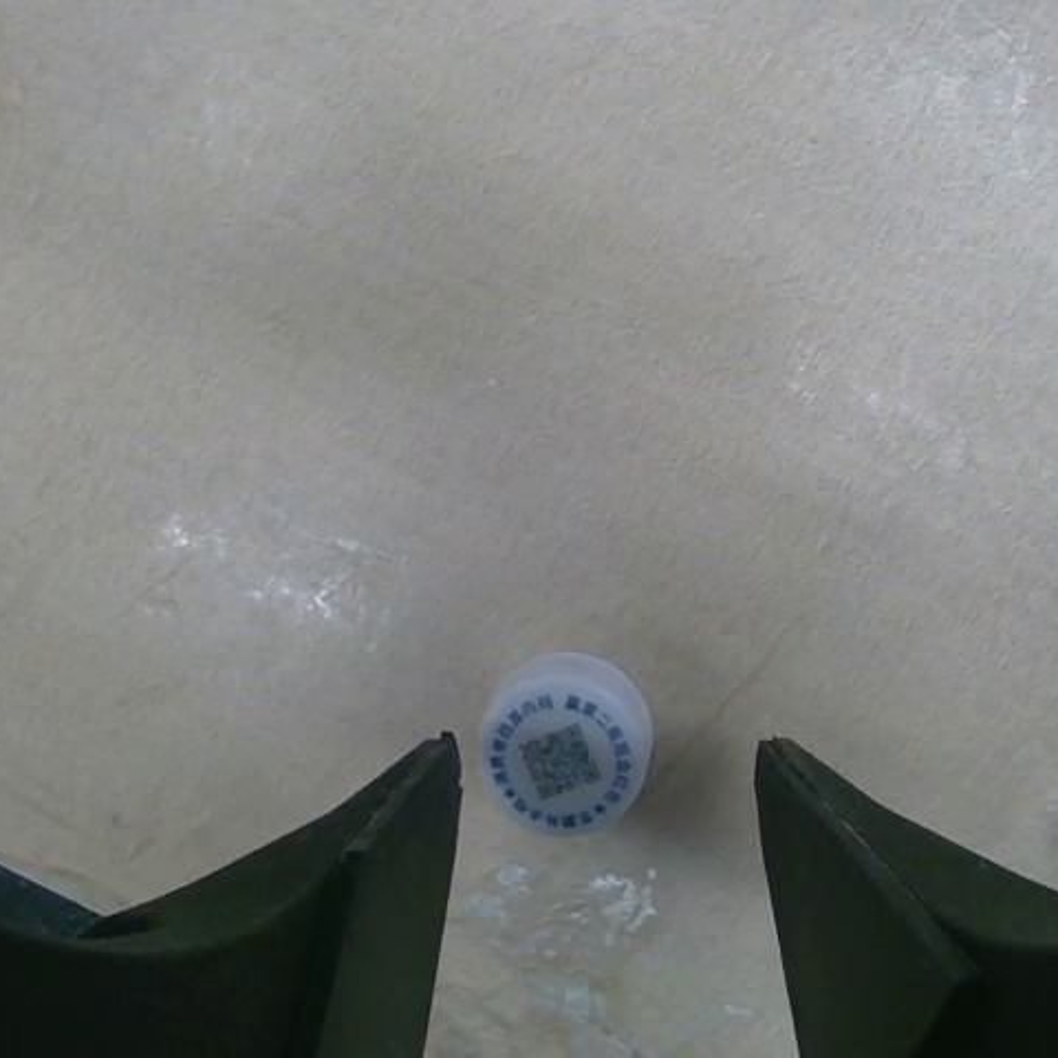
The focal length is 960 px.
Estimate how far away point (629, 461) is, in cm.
16.6
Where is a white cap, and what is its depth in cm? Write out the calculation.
Pixel: (563, 737)
Opposite edges: (565, 653), (565, 834)
Apparent size = 834 - 653 = 181 px
Physical size ≈ 3.1 cm
Depth = focal length * physical size / apparent size = 960 * 3.1 / 181 = 16.4 cm
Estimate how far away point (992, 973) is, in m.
0.061
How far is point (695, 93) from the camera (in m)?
0.156
